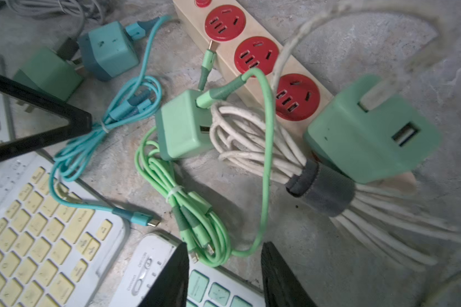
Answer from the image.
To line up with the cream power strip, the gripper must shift left.
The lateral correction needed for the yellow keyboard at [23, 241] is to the left.
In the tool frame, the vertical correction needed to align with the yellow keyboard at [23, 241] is 5.1 centimetres down.
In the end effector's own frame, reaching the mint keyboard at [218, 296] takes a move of 0.3 centimetres to the left, 6.1 centimetres down and 1.2 centimetres forward.
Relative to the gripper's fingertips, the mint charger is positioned 6.2 centimetres to the right, 5.5 centimetres up and 1.1 centimetres forward.
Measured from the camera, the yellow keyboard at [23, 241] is 16.0 centimetres away.
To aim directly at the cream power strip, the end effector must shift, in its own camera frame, up.
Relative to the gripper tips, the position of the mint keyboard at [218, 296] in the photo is lower.
